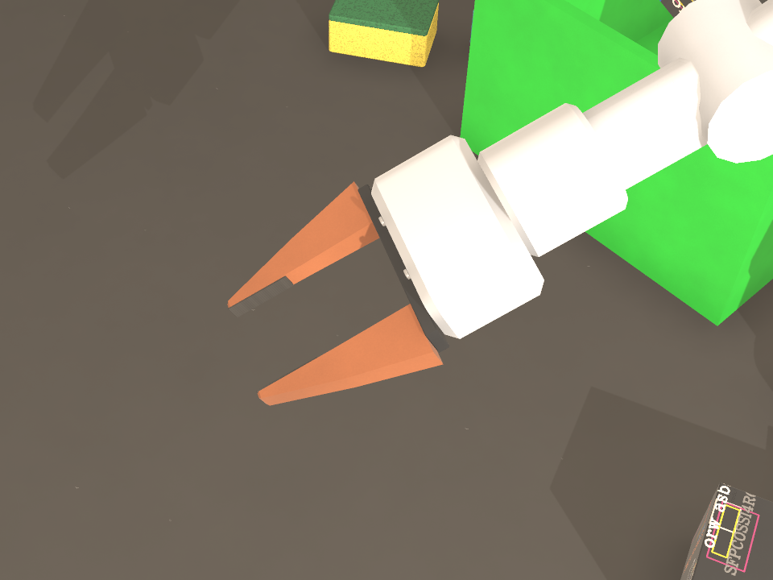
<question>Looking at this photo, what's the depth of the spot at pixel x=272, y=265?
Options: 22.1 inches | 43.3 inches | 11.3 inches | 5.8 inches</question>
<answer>22.1 inches</answer>
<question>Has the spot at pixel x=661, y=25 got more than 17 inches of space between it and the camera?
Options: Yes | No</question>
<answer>Yes</answer>
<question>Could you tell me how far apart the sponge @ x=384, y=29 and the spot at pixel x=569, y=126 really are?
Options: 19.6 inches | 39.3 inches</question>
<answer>19.6 inches</answer>
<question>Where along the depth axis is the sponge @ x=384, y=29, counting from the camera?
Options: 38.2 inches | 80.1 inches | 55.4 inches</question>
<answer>38.2 inches</answer>
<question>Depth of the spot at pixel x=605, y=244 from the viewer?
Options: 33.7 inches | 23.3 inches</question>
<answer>33.7 inches</answer>
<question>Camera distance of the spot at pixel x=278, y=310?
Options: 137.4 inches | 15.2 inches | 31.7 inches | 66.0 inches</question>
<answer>31.7 inches</answer>
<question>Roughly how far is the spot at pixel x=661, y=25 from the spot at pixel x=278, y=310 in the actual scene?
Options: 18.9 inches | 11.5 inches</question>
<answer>18.9 inches</answer>
